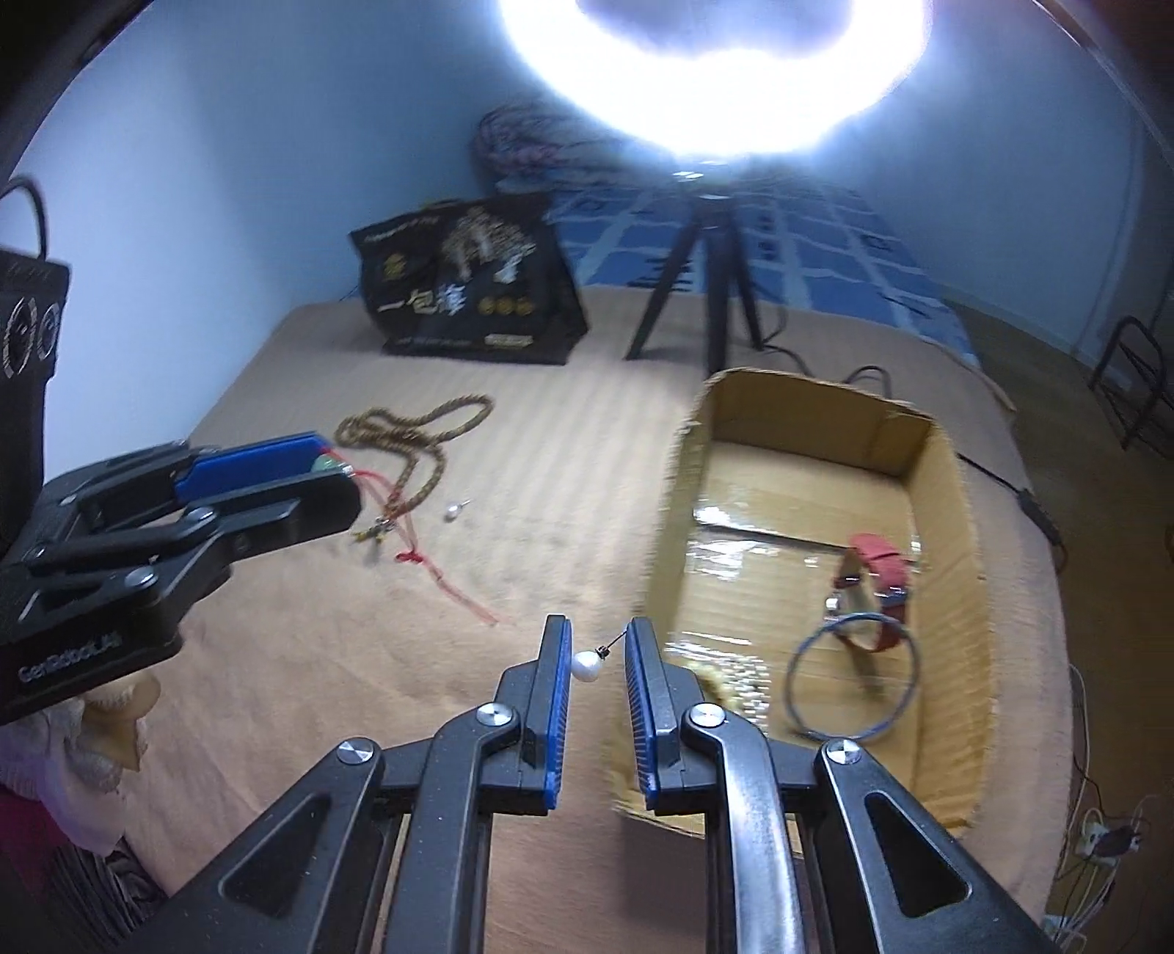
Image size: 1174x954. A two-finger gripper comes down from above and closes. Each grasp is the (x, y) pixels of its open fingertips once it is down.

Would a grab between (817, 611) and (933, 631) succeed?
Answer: Yes

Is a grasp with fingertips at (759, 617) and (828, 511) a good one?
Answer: No

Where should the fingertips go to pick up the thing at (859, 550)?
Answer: [[801, 569], [928, 627]]

